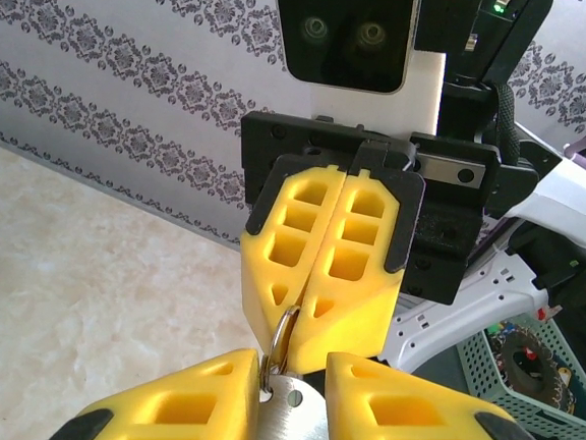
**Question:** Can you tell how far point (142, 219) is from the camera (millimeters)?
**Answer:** 678 mm.

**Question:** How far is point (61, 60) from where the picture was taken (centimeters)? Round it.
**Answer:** 64 cm.

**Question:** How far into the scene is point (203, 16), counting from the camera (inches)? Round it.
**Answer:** 23 in.

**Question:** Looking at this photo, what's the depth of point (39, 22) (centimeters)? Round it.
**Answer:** 61 cm.

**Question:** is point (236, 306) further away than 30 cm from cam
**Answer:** Yep.

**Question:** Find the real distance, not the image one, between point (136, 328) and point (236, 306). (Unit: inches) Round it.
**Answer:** 6 in.

